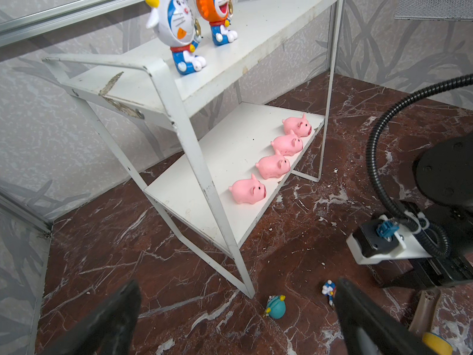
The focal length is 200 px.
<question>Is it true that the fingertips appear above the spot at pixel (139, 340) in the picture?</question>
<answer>Yep.</answer>
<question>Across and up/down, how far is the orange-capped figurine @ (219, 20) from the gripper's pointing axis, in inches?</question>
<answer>Left: 0.5 in / up: 4.9 in.</answer>
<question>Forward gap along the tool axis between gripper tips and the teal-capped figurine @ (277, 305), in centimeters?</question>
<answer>12.4 cm.</answer>
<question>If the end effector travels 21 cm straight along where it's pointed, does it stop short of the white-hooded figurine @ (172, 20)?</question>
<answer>Nope.</answer>
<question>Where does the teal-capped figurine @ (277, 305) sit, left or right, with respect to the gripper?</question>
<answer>Right.</answer>
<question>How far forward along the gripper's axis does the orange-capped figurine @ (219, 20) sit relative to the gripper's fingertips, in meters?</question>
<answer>0.149 m.</answer>
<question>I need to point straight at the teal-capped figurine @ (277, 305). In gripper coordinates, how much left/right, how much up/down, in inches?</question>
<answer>Right: 2.4 in / down: 8.1 in.</answer>
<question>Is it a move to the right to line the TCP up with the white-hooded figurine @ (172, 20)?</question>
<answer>Nope.</answer>
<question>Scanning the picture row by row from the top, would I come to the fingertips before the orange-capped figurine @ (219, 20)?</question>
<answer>Nope.</answer>
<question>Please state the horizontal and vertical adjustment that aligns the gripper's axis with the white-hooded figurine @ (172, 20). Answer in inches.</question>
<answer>Left: 1.6 in / up: 4.5 in.</answer>
